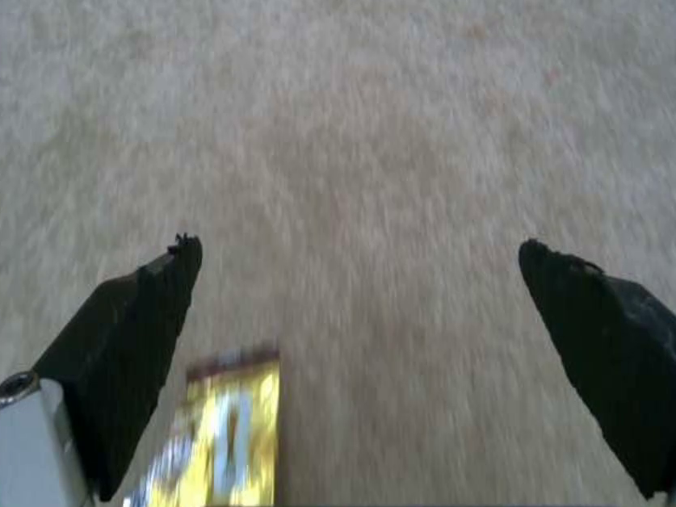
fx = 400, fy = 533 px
Judging by depth only, is the wrapper @ (217, 438) nearer to the viewer than the spot at (49, 146)?
Yes

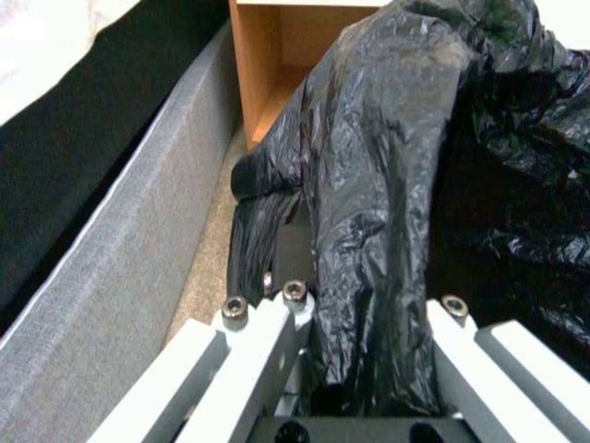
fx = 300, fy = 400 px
Judging by depth only, is the spot at (461, 382) nearer to the viewer than the black bag @ (375, 202)?
Yes

